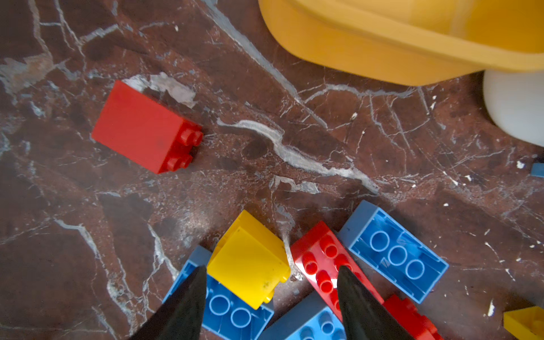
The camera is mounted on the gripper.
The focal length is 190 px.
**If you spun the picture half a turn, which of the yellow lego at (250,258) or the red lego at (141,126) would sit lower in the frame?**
the red lego

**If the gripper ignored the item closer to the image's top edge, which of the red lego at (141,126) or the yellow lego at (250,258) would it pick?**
the yellow lego

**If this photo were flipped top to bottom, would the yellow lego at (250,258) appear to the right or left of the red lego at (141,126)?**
right

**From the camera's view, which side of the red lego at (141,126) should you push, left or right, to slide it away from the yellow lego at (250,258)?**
right

